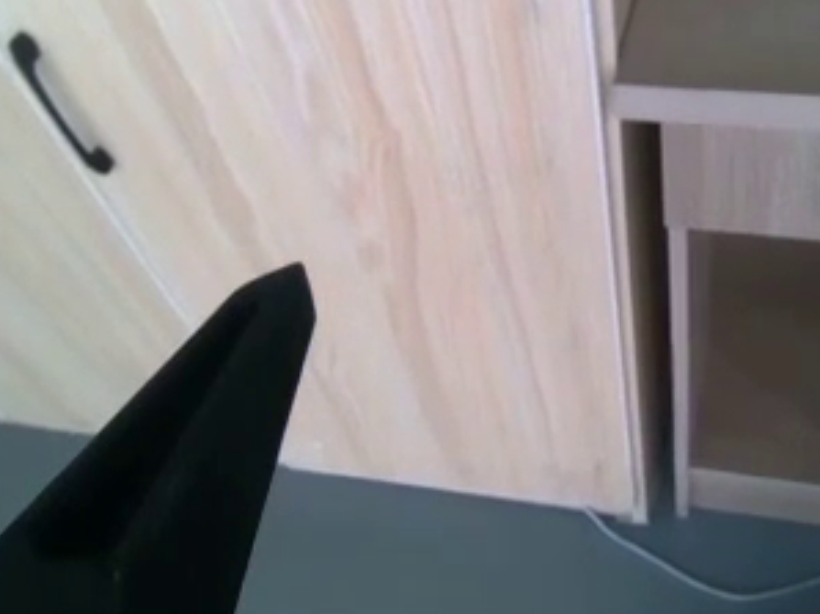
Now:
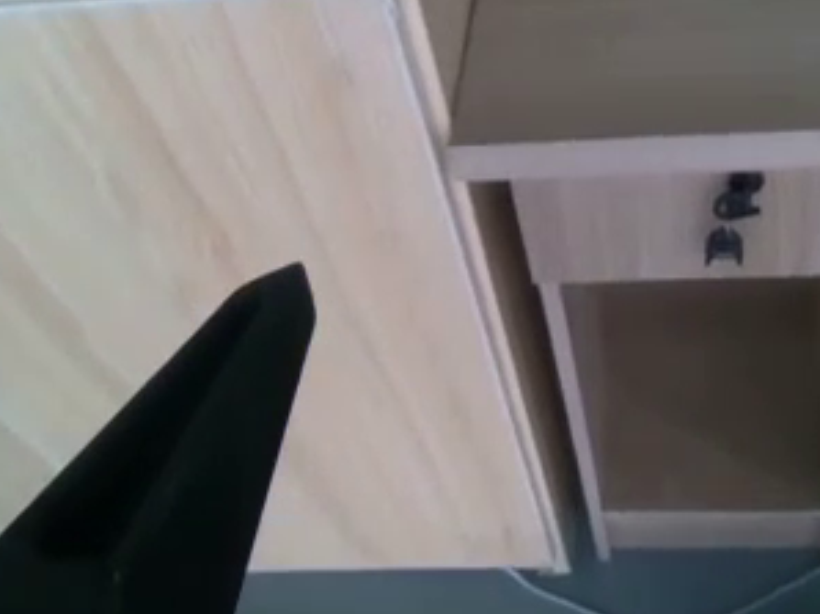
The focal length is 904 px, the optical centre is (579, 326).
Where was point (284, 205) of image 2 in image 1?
[456, 122]
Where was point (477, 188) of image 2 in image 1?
[629, 127]
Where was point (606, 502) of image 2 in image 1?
[693, 457]
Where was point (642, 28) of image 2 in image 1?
out of view
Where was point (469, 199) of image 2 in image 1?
[620, 137]
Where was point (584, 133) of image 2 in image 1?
[737, 85]
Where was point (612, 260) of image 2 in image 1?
[742, 211]
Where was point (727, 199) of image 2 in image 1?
out of view
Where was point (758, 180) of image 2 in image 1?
out of view
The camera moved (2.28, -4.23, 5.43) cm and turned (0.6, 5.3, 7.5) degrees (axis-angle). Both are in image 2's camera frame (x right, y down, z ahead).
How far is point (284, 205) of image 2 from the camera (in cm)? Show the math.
Match in image 1: (456, 122)
Lens distortion: small
With the camera's turn undone = (456, 122) rotated by (-0.6, -5.3, -7.5) degrees = (345, 152)
Shift in x = 345 − 284 = 61 px
Pixels from centre = 345 − 579 = -234 px
Depth = (focal length × move right − pixels from centre × move ahead) / shift = (904 × 2.28 − (-234) × 5.43) / 61 = (2061.12 − (-1270.62)) / 61 = 3331.74 / 61 = 54.6 cm
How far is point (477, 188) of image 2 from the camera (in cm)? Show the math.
Match in image 1: (629, 127)
Lens distortion: small
With the camera's turn undone = (629, 127) rotated by (-0.6, -5.3, -7.5) degrees = (520, 137)
Shift in y = 137 − 188 = -51 px
Pixels from centre = 137 − 326 = -189 px
Depth = (focal length × move down − pixels from centre × move ahead) / shift = (904 × (-4.23) − (-189) × 5.43) / (-51) = (-3823.92 − (-1026.27)) / (-51) = -2797.65 / (-51) = 54.9 cm
